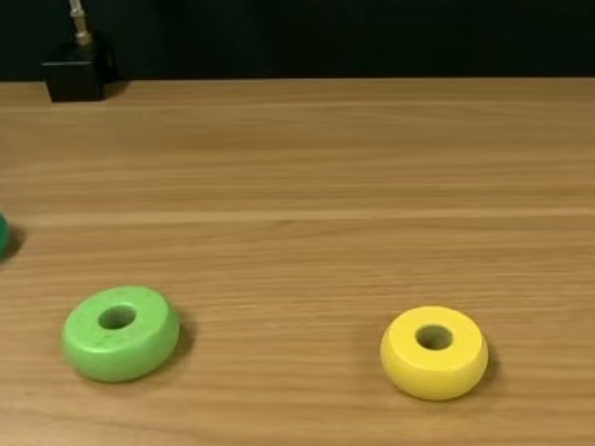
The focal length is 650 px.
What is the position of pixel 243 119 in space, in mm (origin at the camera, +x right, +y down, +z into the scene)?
(-43, -84, 545)

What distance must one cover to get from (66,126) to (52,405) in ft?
1.008

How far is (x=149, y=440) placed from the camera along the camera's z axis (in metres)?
0.279

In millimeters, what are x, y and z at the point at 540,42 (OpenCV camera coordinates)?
(256, -190, 671)

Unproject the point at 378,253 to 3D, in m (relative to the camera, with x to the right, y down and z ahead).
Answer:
(0.048, 0.018, 0.381)

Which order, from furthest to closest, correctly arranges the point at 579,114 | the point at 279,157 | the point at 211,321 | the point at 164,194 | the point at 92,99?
the point at 92,99 > the point at 579,114 > the point at 279,157 > the point at 164,194 > the point at 211,321

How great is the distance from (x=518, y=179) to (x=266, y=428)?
262 mm

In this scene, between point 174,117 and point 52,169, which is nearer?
point 52,169

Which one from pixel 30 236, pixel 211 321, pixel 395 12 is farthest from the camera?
pixel 395 12

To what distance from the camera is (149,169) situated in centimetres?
48.2

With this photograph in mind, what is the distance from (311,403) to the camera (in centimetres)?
28.9

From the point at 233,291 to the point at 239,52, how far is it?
0.432m

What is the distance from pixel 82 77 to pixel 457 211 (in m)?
0.353

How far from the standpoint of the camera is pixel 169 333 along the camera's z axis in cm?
31.3

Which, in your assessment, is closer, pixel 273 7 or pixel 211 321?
pixel 211 321

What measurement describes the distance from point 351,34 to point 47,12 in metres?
0.316

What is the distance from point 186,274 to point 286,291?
0.196ft

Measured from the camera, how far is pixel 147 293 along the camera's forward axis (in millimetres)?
330

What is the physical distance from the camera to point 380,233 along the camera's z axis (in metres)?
0.398

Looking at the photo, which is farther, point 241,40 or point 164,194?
point 241,40

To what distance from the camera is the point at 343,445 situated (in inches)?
10.55

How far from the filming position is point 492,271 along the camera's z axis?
0.360 metres

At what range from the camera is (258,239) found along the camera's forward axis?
39.9cm
